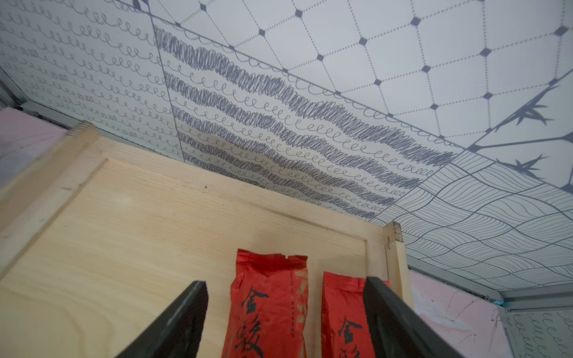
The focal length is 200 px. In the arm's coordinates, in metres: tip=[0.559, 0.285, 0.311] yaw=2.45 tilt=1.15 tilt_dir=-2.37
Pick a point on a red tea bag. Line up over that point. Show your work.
Red tea bag: pixel (269, 287)
Going straight down, the gripper lands at: (268, 303)
Offset right in the image ≈ 0.001 m
Offset up in the image ≈ 0.008 m
Image right, in the arm's axes = (cos(yaw), sin(yaw)) = (cos(2.45), sin(2.45)) = (-0.770, 0.638)
Image up, in the arm's axes = (-sin(yaw), cos(yaw)) = (-0.638, -0.770)
Move = offset right × image right + offset up × image up = 0.001 × (-0.770, 0.638) + 0.008 × (-0.638, -0.770) = (-0.006, -0.006) m
New position = tip + move = (0.559, 0.285) + (-0.006, -0.006) = (0.553, 0.279) m
Distance to move = √((-0.006)² + (-0.006)²) = 0.008 m
Already lined up (within 0.02 m)? 0.008 < 0.02, so yes
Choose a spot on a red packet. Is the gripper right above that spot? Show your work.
Red packet: pixel (345, 336)
Going straight down, the gripper lands at: (268, 303)
Offset right in the image ≈ 0.054 m
Offset up in the image ≈ -0.014 m
Image right, in the arm's axes = (cos(yaw), sin(yaw)) = (cos(2.45), sin(2.45)) = (-0.770, 0.638)
Image up, in the arm's axes = (-sin(yaw), cos(yaw)) = (-0.638, -0.770)
Move = offset right × image right + offset up × image up = 0.054 × (-0.770, 0.638) + (-0.014) × (-0.638, -0.770) = (-0.033, 0.045) m
New position = tip + move = (0.559, 0.285) + (-0.033, 0.045) = (0.526, 0.330) m
Distance to move = √((-0.033)² + 0.045²) = 0.056 m
Lined up (within 0.02 m)? 0.056 ≥ 0.02, so no
